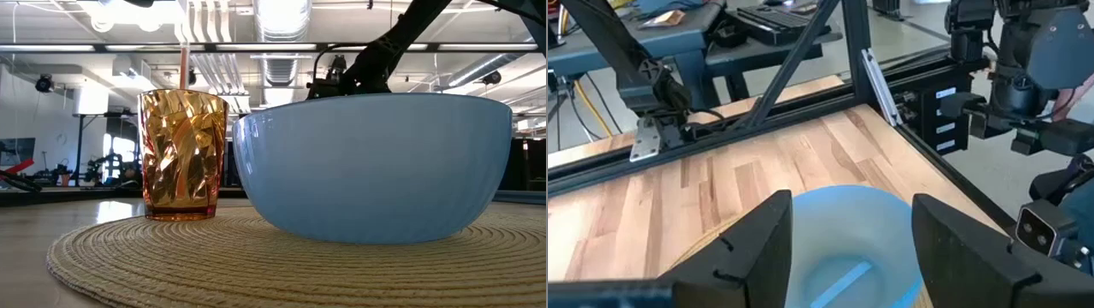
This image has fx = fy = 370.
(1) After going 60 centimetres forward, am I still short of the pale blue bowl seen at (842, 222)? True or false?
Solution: false
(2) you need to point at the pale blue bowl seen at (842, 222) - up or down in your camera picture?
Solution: Go down to aim at the pale blue bowl seen at (842, 222).
